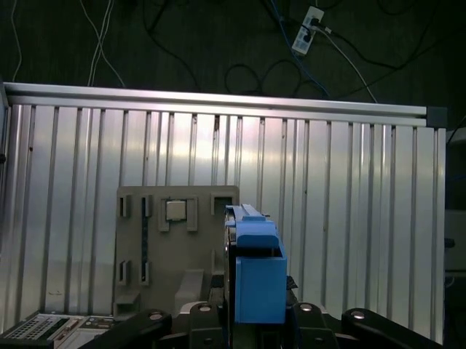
Is the disk or the chip the nearer one?
disk
What distance is the grey fixture plate from the camera at (inches)? Leave out the unit.
19.2
Test: the chip width greater than 0.6 in?
yes
